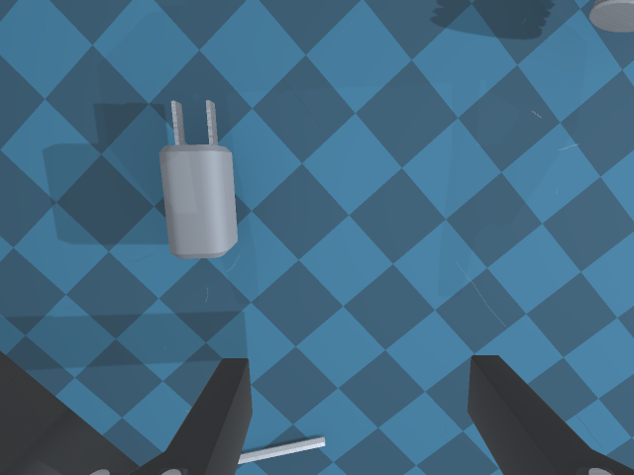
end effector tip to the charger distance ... 88mm.
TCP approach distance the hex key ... 39mm.
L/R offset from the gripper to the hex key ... 33mm to the left.
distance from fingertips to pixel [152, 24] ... 158mm.
